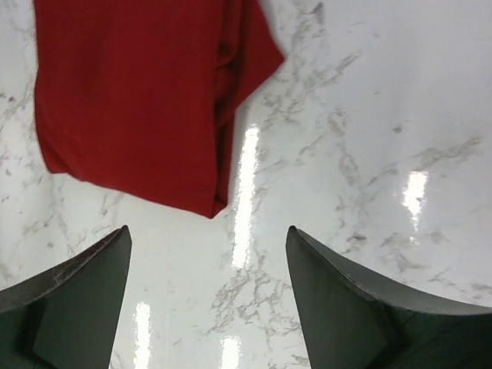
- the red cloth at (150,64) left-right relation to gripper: Left
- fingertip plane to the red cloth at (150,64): 17.0 cm
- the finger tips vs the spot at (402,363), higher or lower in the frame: Higher
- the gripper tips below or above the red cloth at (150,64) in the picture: Below
